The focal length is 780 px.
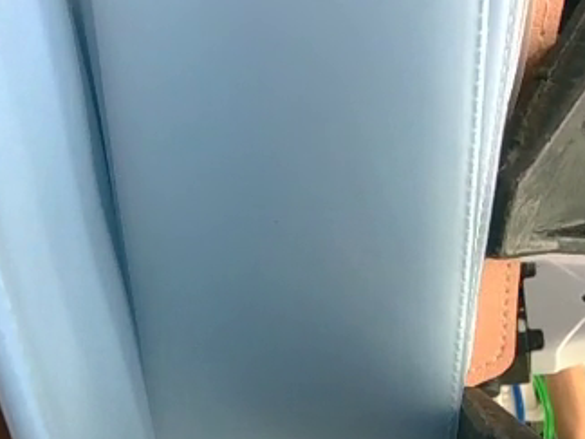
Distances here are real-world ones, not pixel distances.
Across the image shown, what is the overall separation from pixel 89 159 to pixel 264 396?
4.1 cm

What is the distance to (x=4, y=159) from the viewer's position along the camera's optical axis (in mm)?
67

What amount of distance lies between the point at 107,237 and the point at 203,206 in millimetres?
12

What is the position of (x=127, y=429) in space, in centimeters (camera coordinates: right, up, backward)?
(-2.0, -2.5, -9.2)

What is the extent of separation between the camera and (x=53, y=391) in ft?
0.233

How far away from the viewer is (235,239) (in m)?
0.099

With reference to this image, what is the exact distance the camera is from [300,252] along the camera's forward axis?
0.326ft

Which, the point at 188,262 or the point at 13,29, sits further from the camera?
the point at 188,262

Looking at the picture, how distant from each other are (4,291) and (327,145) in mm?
42

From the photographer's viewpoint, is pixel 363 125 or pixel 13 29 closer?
pixel 13 29

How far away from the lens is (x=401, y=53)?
3.48 inches

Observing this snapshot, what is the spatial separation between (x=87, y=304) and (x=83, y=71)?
26 mm

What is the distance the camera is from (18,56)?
7.3cm

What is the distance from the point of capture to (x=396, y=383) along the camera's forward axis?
0.360 feet

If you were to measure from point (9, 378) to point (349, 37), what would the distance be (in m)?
0.050

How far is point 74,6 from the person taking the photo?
88 mm

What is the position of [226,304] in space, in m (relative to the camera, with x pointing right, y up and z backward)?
(-0.009, -0.011, -0.102)

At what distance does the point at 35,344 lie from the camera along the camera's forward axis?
6.9 cm

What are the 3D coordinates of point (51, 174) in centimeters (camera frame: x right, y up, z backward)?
(-2.4, 0.4, -7.8)
